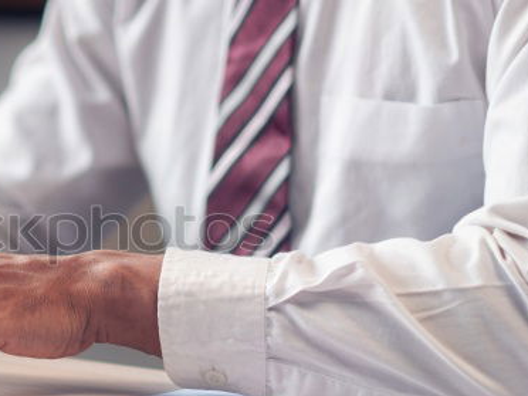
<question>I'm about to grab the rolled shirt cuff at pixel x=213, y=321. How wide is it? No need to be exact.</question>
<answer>~78 millimetres</answer>
